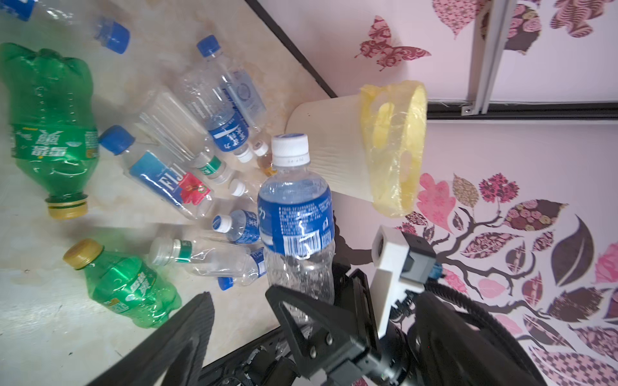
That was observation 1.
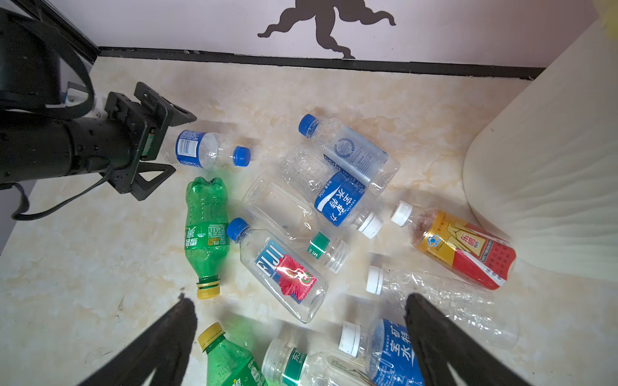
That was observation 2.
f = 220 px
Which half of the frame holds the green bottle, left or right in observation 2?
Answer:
left
